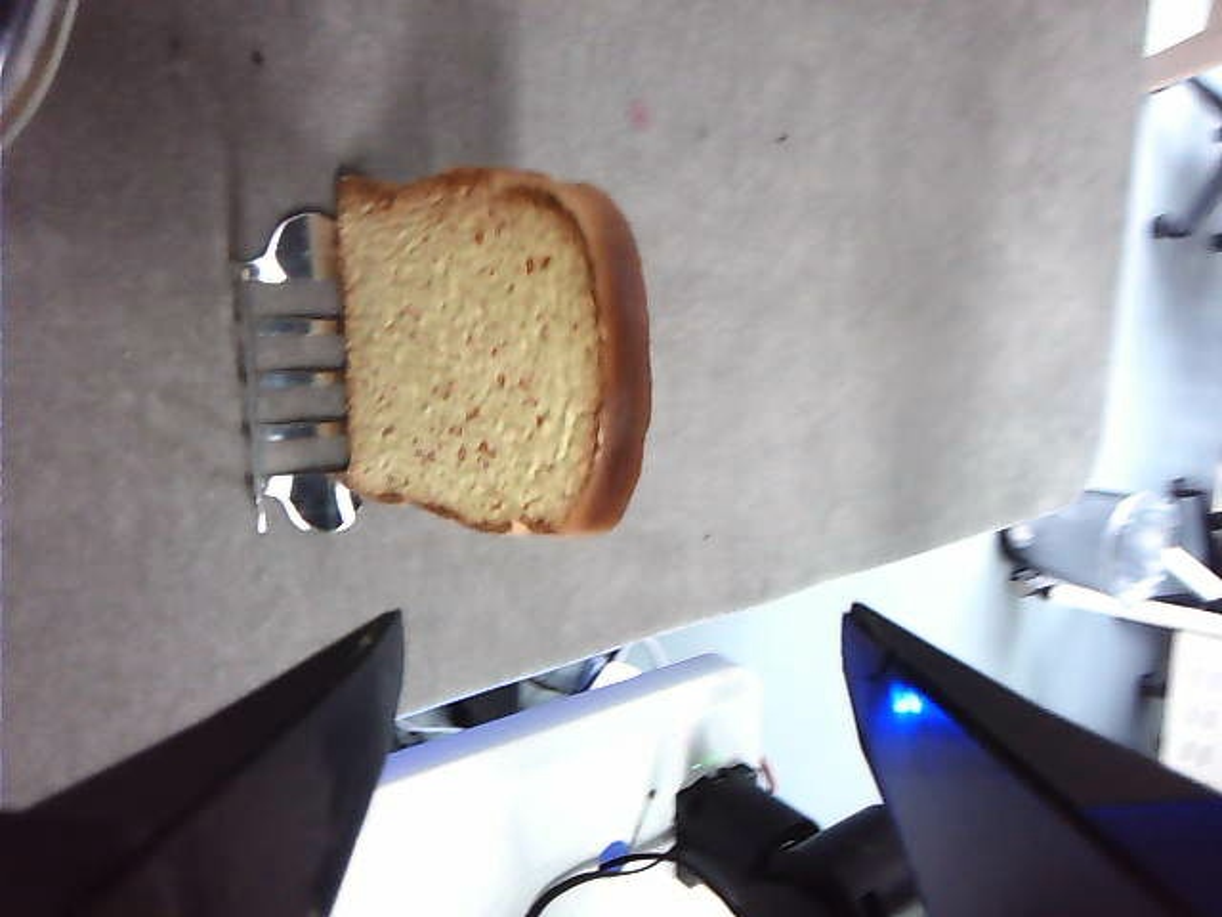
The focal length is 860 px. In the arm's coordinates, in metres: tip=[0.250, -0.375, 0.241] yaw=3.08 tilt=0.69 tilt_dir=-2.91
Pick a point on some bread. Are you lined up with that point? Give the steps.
Bread: pixel (476, 342)
Spot straight below the gripper: (228, 451)
Error right in the picture ≈ 0.052 m
Error up in the picture ≈ 0.039 m
Picture right, in the arm's axes = (cos(yaw), sin(yaw)) = (cos(3.08), sin(3.08)) = (-0.998, 0.062)
Picture up, in the arm's axes = (-sin(yaw), cos(yaw)) = (-0.062, -0.998)
Move = error right · picture right + error up · picture up = 0.052 · (-0.998, 0.062) + 0.039 · (-0.062, -0.998) = (-0.054, -0.036) m
Goal = tip + move = (0.250, -0.375) + (-0.054, -0.036) = (0.196, -0.411) m
Distance to move = √((-0.054)² + (-0.036)²) = 0.065 m
Lined up (within 0.02 m)? 0.065 ≥ 0.02, so no
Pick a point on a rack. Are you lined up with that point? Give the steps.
Rack: pixel (298, 390)
Spot straight below the gripper: (228, 451)
Error right in the picture ≈ 0.025 m
Error up in the picture ≈ 0.020 m
Picture right, in the arm's axes = (cos(yaw), sin(yaw)) = (cos(3.08), sin(3.08)) = (-0.998, 0.062)
Picture up, in the arm's axes = (-sin(yaw), cos(yaw)) = (-0.062, -0.998)
Move = error right · picture right + error up · picture up = 0.025 · (-0.998, 0.062) + 0.020 · (-0.062, -0.998) = (-0.026, -0.018) m
Goal = tip + move = (0.250, -0.375) + (-0.026, -0.018) = (0.224, -0.393) m
Distance to move = √((-0.026)² + (-0.018)²) = 0.032 m
Lined up (within 0.02 m)? 0.032 ≥ 0.02, so no
